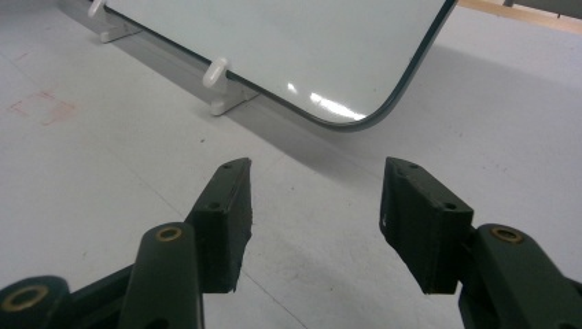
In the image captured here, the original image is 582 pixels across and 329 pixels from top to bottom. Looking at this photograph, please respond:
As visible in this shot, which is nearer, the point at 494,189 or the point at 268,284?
the point at 268,284

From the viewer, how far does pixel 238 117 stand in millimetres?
220

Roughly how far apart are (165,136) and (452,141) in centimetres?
19.8

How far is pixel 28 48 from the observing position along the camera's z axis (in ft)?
0.918

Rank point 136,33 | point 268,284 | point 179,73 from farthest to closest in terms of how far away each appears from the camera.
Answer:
point 136,33
point 179,73
point 268,284

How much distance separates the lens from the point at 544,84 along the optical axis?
9.81 inches

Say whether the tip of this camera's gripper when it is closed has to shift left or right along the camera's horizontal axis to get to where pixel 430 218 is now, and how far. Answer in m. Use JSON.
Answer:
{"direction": "right", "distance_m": 0.025}

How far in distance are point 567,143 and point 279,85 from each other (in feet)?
0.660

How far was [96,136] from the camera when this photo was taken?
0.205 m

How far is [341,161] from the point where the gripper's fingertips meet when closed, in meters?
0.084

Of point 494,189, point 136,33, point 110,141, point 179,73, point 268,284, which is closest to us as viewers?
point 268,284

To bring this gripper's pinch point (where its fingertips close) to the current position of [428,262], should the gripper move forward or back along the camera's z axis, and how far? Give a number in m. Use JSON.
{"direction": "back", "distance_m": 0.039}

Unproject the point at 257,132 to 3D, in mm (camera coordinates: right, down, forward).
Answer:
(-23, -22, 210)

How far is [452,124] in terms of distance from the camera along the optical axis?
0.708ft

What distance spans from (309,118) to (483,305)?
0.127 meters

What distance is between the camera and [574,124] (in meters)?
0.216

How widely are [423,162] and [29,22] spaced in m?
0.409

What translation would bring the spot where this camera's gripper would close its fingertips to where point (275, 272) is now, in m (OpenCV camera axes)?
(-0.016, 0.046, 0.033)

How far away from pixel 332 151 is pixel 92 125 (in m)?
0.172

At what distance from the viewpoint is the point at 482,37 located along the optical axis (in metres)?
0.304

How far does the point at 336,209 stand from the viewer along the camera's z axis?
0.169 metres

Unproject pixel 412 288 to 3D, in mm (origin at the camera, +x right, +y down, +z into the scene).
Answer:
(58, 59, 140)

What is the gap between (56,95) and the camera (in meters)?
0.235

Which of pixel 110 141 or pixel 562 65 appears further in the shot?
pixel 562 65

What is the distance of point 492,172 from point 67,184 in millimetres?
262

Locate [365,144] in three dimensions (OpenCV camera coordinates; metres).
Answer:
(0.051, -0.013, 0.202)

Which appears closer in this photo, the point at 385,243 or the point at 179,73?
the point at 385,243
